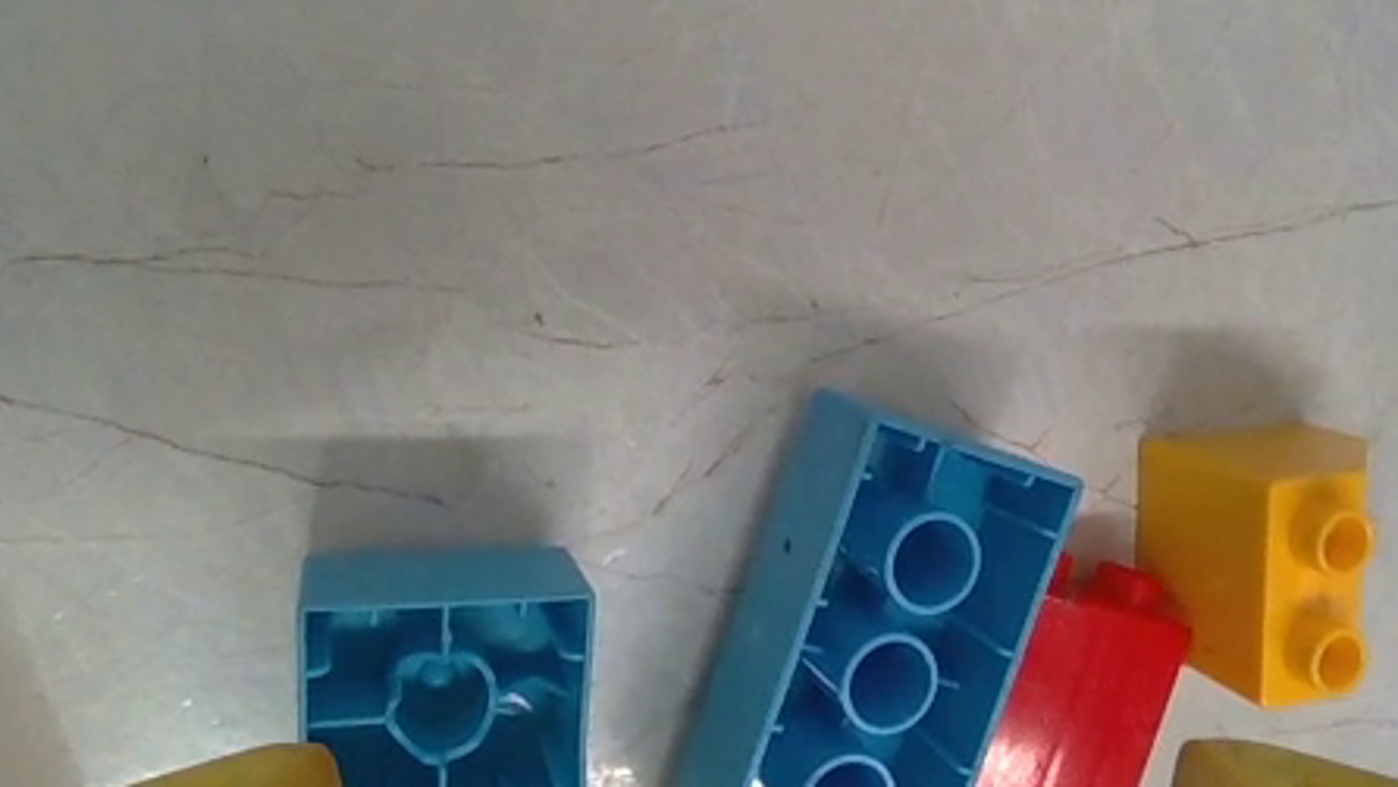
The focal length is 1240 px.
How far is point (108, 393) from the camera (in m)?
0.142
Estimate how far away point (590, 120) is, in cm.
15.5
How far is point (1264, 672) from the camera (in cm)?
16.2
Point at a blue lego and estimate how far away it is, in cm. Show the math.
Position in the image: (904, 553)
Endpoints: (728, 633), (993, 729)
Size in pixels = sqrt((993 - 728)^2 + (729 - 633)^2) = 282 px
Real size: about 3.6 cm
Distance = focal length * real size / size in pixels = 1240 * 3.6 / 282 = 15.8 cm
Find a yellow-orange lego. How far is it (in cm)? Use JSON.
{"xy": [1252, 515], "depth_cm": 16.3}
